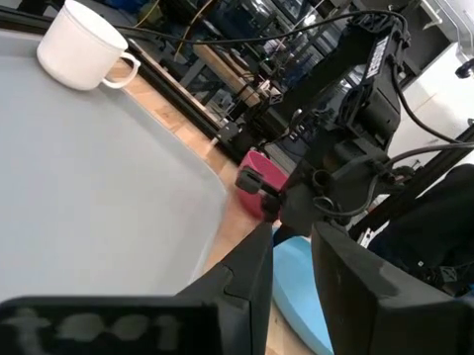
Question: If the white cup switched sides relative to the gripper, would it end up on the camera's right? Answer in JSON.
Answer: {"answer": "yes"}

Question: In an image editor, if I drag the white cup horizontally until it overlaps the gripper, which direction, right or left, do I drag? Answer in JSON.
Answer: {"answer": "right"}

